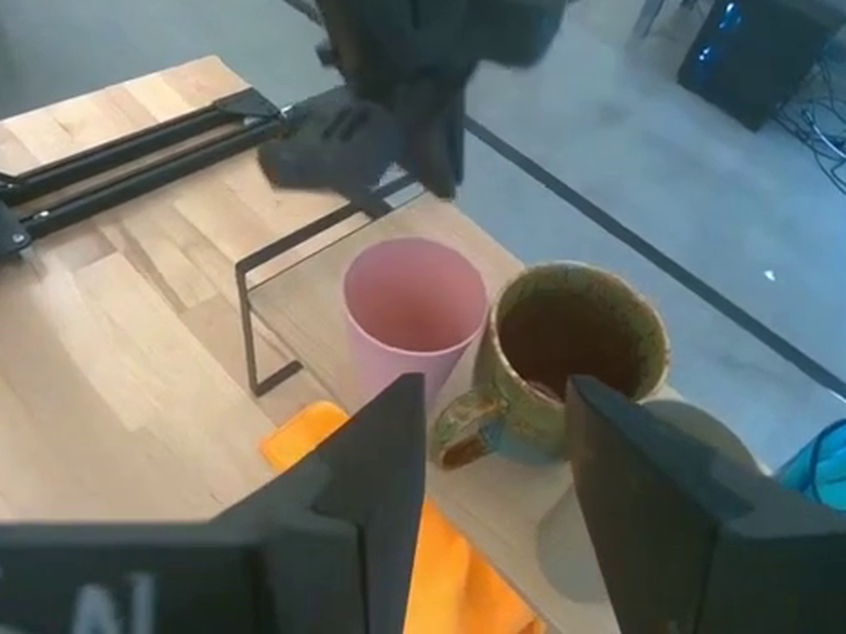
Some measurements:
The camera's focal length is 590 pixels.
gripper lateral delta to the mug @ (573, 326) ... Right 6.7 centimeters.
end effector to the mug @ (573, 326) axial ... 25.3 centimeters.
